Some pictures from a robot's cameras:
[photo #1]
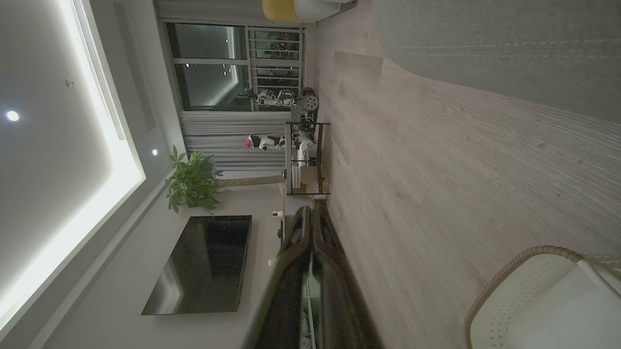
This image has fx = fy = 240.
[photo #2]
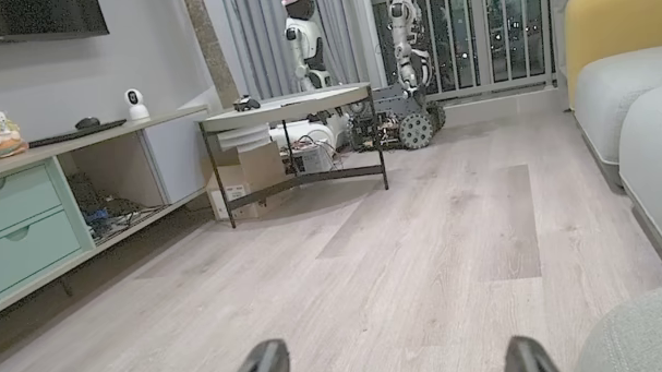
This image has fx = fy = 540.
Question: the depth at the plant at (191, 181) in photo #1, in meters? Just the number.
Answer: 3.32

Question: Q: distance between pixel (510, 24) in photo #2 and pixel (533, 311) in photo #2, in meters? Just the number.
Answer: 3.16

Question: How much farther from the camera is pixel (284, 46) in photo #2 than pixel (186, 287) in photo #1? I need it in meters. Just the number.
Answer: 1.88

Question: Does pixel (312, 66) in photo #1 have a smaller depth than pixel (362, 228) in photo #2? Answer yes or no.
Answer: no

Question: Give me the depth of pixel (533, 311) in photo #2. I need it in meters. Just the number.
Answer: 1.16

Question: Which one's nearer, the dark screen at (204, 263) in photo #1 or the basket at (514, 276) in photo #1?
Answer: basket

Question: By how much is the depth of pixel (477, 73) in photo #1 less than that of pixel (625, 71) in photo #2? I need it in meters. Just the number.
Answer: 1.64

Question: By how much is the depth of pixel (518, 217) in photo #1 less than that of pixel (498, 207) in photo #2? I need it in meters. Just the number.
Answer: 1.41

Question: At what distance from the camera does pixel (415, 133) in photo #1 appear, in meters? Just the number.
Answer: 0.92

